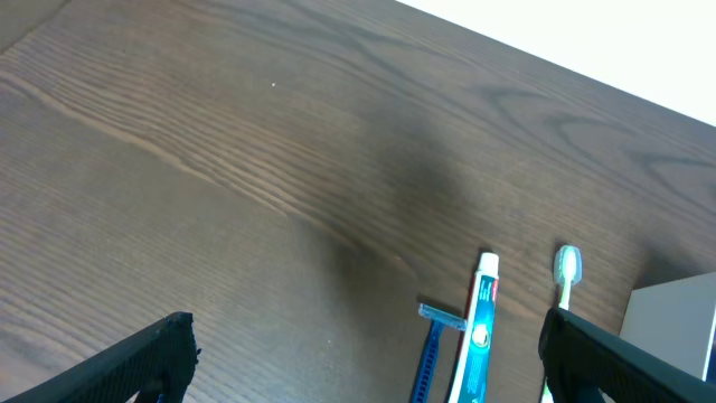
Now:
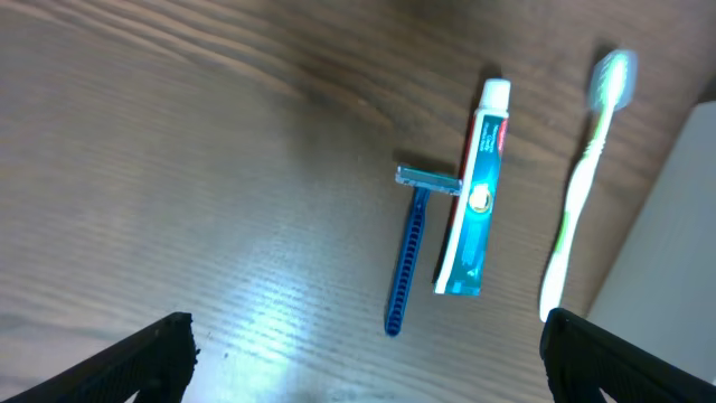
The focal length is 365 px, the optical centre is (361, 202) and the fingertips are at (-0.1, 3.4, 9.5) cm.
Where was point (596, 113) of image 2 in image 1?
[561, 286]
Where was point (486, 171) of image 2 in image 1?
[484, 315]
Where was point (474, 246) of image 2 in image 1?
[477, 376]
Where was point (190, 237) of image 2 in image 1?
[257, 339]
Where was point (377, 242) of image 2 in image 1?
[400, 364]
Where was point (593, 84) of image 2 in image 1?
[556, 266]
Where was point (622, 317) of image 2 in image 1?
out of view
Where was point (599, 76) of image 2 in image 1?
[558, 260]
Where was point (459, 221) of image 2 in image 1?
[465, 352]
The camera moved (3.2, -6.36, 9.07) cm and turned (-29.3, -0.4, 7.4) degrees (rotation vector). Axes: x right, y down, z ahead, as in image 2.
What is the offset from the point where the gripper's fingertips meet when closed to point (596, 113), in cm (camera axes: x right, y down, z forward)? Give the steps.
Same point in image 1: (561, 286)
Lens distortion: small
With the camera's turn undone = (561, 286) rotated by (29.3, 0.4, -7.4) degrees = (568, 67)
Parallax in y = 67 - 113 = -46 px
Pixels from centre = 67 - 202 = -135 px
Depth = (focal length * move down - pixels from centre * move ahead) / parallax = (365 * (-6.36) - (-135) * 9.07) / (-46) = (-2321.4 - (-1224.45)) / (-46) = -1096.95 / (-46) = 23.8 cm
Right of the camera ≈ 15.6 cm
Down from the camera ≈ -5.9 cm
Offset = (right, down, depth) - fingertips = (15.6, -5.9, 23.8) - (-0.1, 3.4, 9.5) = (15.7, -9.3, 14.3) cm
Between the fingers? no
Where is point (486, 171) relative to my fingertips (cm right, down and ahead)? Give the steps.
Same point in image 1: (484, 315)
Lens distortion: small
With the camera's turn undone = (484, 315) rotated by (29.3, 0.4, -7.4) degrees = (487, 107)
Parallax in y = 107 - 171 = -64 px
Pixels from centre = 107 - 202 = -95 px
Depth = (focal length * move down - pixels from centre * move ahead) / parallax = (365 * (-6.36) - (-95) * 9.07) / (-64) = (-2321.4 - (-861.65)) / (-64) = -1459.75 / (-64) = 22.8 cm
Right of the camera = (x - centre x) * depth / focal length = (486 - 361) * 22.8 / 365 = 7.8 cm
Down from the camera = (y - centre y) * depth / focal length = (171 - 202) * 22.8 / 365 = -1.9 cm
Offset = (right, down, depth) - fingertips = (7.8, -1.9, 22.8) - (-0.1, 3.4, 9.5) = (7.9, -5.3, 13.3) cm
Between the fingers? no
